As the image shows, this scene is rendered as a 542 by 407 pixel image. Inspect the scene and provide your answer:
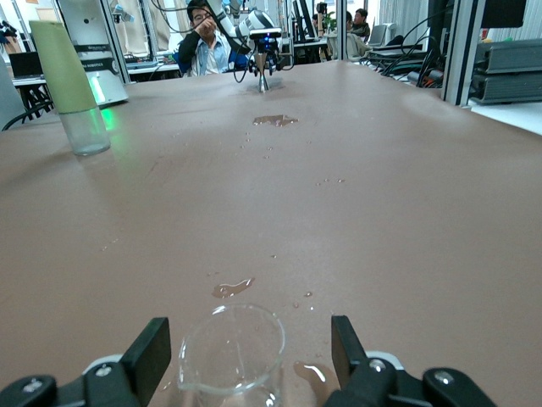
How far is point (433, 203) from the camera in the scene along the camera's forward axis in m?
0.366

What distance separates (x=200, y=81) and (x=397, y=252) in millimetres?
1473

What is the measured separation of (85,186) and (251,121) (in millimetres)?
392

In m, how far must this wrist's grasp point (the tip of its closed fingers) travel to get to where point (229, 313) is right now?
0.092

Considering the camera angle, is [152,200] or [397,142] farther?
[397,142]

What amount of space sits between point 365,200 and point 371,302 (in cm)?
16.4

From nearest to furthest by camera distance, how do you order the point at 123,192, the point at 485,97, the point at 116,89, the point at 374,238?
the point at 374,238, the point at 123,192, the point at 485,97, the point at 116,89

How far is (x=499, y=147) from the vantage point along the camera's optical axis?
19.38 inches

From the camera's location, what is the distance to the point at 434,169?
0.445m

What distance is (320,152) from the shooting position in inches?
21.42

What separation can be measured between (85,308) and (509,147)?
0.579 metres

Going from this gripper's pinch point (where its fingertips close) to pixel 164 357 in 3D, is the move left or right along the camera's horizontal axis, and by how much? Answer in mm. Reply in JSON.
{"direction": "left", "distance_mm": 38}

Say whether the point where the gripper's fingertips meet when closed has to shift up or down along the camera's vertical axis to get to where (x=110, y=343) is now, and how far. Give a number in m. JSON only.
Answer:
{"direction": "down", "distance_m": 0.040}

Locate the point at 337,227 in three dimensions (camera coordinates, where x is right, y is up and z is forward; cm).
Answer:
(6.7, -2.4, 34.0)

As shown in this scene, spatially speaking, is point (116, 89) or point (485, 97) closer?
point (485, 97)

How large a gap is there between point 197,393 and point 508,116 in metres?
0.755

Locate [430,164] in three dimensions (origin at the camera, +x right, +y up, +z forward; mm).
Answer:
(221, 56, 457)

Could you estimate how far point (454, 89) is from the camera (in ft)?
2.227

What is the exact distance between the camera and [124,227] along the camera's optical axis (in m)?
0.381

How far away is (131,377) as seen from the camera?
11.3cm

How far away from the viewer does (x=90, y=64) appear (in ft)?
3.507

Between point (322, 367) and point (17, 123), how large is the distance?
3.994 ft

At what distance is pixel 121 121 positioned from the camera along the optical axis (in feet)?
3.000

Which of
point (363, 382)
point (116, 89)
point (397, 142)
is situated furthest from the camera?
point (116, 89)

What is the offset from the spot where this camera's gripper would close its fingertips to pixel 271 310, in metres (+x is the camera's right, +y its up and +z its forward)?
(0.010, -0.021, 0.085)

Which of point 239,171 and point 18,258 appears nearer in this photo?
point 18,258

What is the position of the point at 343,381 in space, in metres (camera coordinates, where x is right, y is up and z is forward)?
(0.028, -0.070, 0.129)
